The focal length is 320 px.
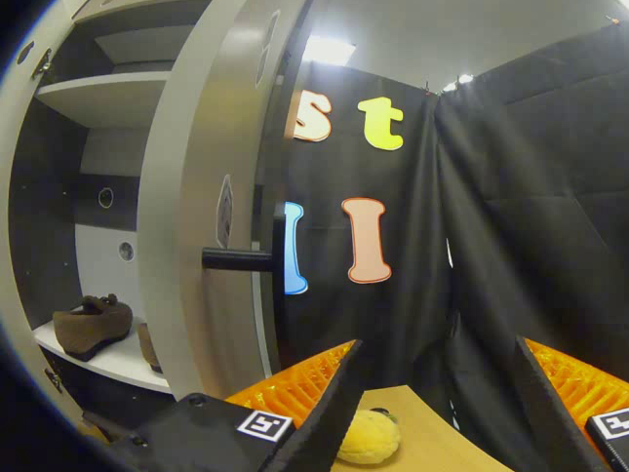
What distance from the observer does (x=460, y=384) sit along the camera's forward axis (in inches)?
37.69

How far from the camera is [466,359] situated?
0.98 m

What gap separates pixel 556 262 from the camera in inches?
23.46

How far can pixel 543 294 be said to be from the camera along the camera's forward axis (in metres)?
0.64

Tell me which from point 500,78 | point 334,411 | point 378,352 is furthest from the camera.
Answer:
point 378,352

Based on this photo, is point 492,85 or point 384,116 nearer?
point 492,85

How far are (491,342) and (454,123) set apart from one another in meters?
0.96

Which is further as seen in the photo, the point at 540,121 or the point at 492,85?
the point at 492,85

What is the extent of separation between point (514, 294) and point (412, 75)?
1.20 metres

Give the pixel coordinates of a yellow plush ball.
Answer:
(369,438)

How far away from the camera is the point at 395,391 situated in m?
0.96

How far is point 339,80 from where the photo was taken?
1178mm

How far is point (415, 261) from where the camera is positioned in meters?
1.13

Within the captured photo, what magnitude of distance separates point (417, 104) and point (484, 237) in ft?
2.58

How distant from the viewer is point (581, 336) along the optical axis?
505 mm

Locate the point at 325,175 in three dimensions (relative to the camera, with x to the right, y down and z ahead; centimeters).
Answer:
(3.3, -24.8, 112.6)

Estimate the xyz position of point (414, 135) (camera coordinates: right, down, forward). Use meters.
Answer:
(0.412, -0.497, 1.231)

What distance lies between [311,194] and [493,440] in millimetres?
1215
